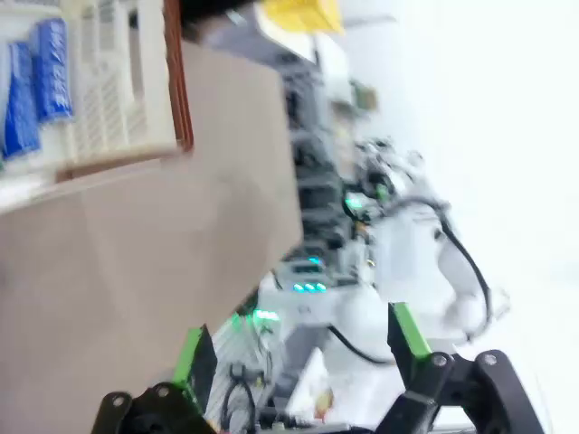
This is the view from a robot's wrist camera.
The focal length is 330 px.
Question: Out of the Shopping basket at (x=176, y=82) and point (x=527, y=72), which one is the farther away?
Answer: point (x=527, y=72)

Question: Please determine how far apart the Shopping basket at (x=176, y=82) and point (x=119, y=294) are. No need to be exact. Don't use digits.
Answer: three hundred ten millimetres

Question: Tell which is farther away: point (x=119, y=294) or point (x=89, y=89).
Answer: point (x=119, y=294)

